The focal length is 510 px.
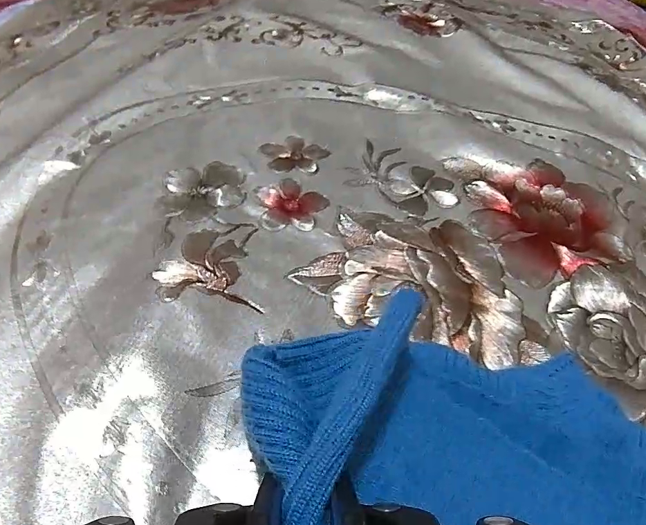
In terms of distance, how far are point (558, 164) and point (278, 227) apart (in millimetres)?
208

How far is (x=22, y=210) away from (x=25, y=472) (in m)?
0.165

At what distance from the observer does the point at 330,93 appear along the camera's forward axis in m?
0.374

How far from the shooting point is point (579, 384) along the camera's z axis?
206mm

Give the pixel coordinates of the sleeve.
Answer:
(350, 407)

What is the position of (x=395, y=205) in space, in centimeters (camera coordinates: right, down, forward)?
(4.2, -3.3, 29.8)

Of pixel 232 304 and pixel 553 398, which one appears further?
pixel 232 304

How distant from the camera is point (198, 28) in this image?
439mm

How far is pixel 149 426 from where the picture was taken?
19.1cm

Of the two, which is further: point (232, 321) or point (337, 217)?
point (337, 217)

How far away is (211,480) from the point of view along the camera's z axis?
180 mm

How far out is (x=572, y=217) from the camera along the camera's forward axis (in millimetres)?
305

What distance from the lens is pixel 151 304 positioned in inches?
9.12

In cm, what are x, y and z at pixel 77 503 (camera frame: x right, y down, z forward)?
(-9.4, 8.8, 16.5)

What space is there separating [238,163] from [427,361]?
0.178m

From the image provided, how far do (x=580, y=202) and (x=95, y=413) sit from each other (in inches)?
12.24

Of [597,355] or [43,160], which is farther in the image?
[43,160]

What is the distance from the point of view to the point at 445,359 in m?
0.196
